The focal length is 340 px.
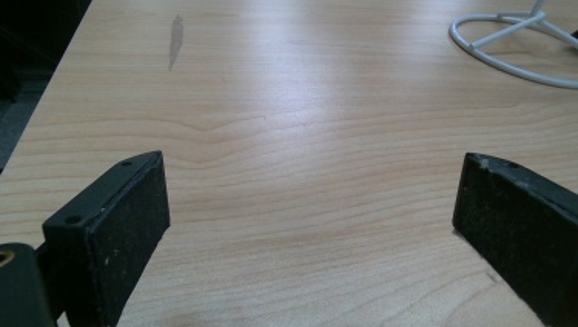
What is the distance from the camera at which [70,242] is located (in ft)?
0.200

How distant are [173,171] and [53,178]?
0.054 m

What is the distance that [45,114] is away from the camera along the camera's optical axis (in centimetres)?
17.8

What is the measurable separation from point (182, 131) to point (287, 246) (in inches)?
3.45

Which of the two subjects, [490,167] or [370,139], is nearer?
[490,167]

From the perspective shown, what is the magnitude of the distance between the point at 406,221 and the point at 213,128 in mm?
111

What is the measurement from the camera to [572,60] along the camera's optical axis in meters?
0.309

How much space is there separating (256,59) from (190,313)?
183mm

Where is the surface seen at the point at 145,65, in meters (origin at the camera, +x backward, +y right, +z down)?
(-0.223, -0.098, -0.067)

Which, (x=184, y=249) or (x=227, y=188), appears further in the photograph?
(x=227, y=188)

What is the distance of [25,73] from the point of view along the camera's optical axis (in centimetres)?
131.5

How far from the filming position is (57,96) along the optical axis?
0.623 ft

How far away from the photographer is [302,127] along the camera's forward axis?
19.6cm

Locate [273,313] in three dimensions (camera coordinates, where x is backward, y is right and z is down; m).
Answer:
(-0.119, -0.006, 0.054)

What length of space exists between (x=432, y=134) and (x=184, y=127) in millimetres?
147

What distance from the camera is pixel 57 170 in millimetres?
152

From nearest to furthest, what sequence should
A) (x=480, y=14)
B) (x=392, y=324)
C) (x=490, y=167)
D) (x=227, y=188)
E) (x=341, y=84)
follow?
(x=490, y=167), (x=392, y=324), (x=227, y=188), (x=341, y=84), (x=480, y=14)

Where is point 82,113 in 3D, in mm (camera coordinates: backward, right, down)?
(-182, -116, -28)

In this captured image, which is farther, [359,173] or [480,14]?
[480,14]

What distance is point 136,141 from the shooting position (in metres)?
0.172

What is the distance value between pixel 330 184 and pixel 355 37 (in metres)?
0.175

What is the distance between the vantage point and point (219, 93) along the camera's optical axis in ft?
0.689

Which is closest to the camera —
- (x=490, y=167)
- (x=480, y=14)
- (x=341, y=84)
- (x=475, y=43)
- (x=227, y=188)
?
(x=490, y=167)
